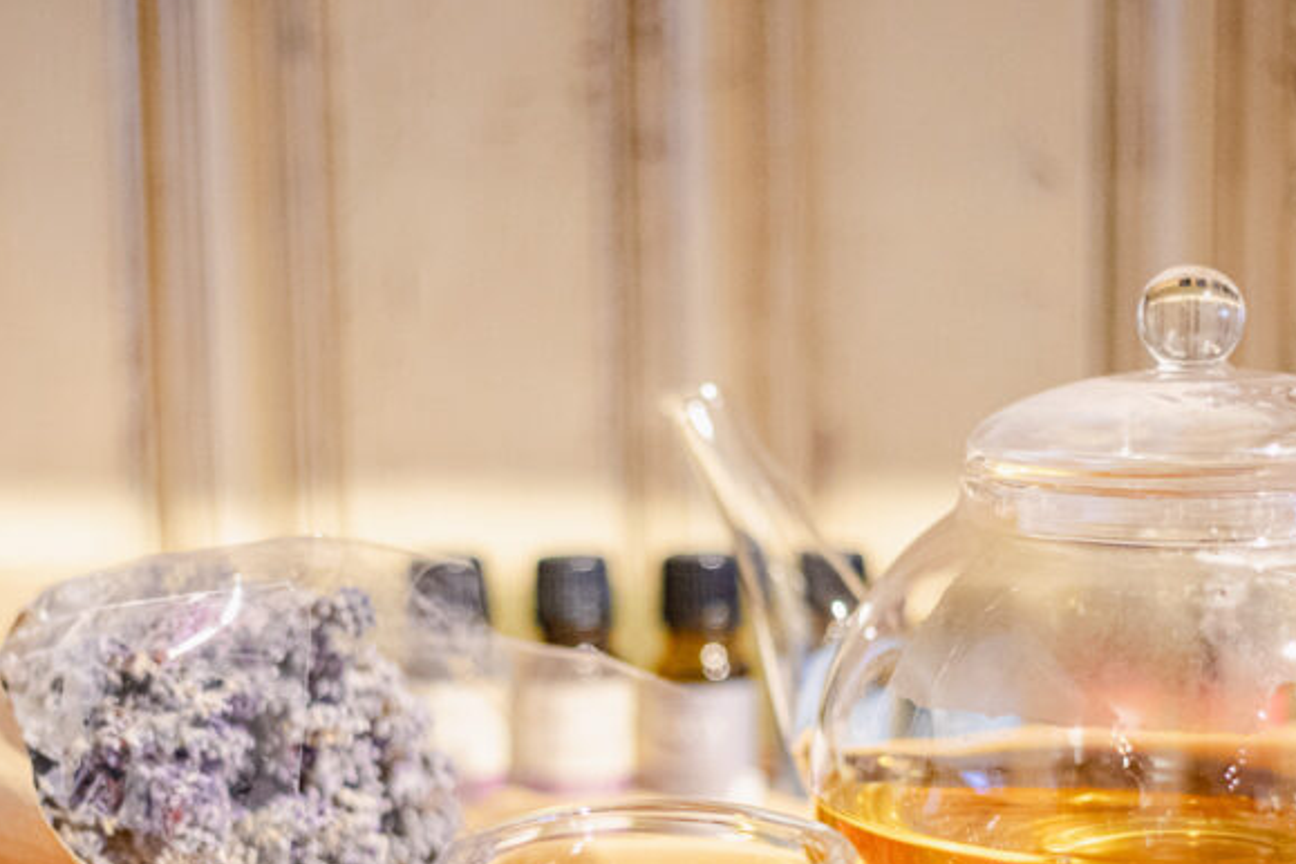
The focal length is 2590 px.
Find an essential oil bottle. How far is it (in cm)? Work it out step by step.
Location: (701, 690)
Endpoints: (697, 556), (706, 797)
Size in the image = √((706 - 697)² + (797 - 556)²) = 241 px
True size ≈ 6.4 cm
Distance = focal length × true size / size in the image = 2590 × 6.4 / 241 = 68.8 cm
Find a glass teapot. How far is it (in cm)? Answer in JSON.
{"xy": [1191, 726], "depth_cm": 44.1}
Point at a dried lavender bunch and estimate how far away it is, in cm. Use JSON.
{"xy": [242, 764], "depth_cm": 50.0}
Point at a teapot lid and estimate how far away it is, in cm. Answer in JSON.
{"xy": [1194, 412], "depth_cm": 43.2}
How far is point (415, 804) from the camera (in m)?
0.525
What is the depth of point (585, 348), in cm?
81.2
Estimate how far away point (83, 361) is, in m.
0.824
